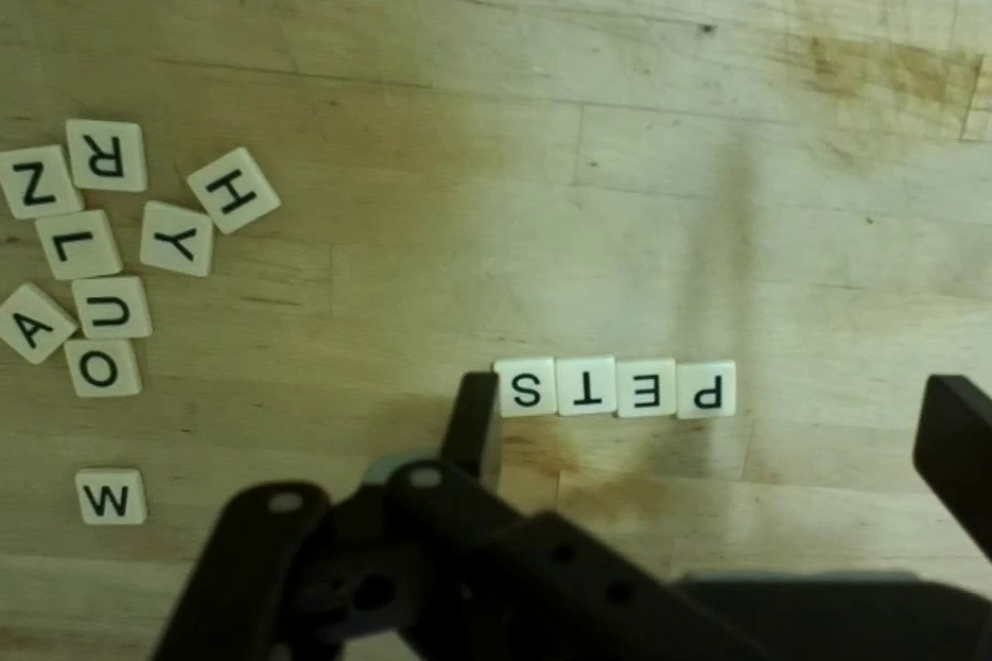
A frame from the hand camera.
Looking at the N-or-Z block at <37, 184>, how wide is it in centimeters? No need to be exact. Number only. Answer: 2
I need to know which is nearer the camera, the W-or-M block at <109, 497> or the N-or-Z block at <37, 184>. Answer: N-or-Z block
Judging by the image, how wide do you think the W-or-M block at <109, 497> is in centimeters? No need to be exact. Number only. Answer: 2
